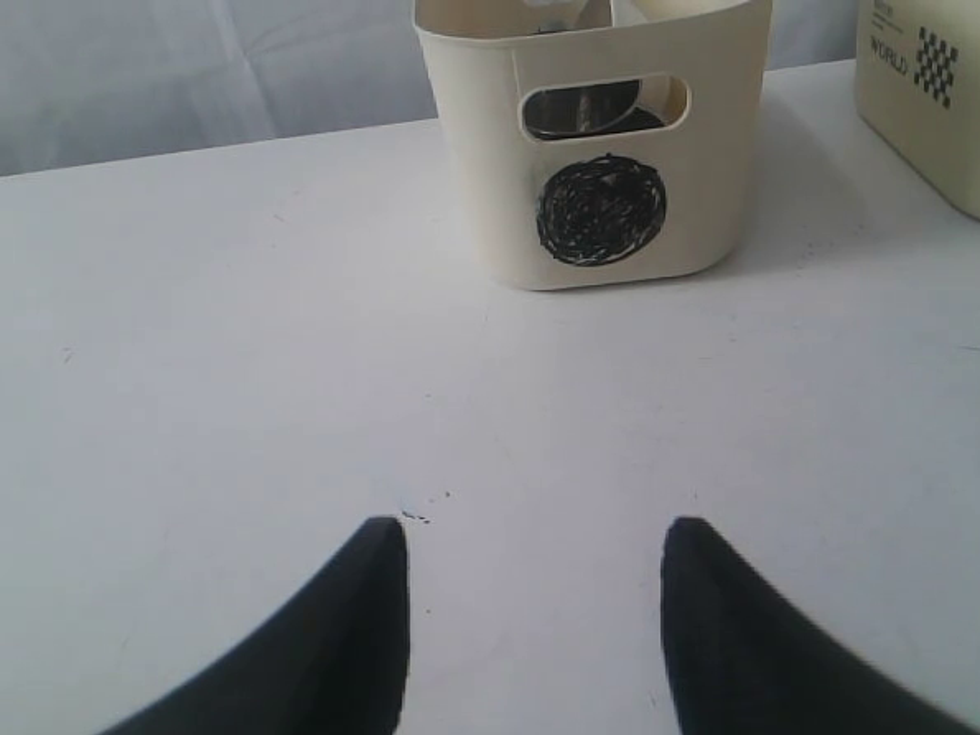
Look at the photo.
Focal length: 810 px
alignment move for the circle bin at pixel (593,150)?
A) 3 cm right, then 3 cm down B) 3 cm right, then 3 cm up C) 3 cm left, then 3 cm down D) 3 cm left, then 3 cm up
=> B
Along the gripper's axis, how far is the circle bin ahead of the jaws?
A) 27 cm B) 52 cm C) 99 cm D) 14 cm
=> A
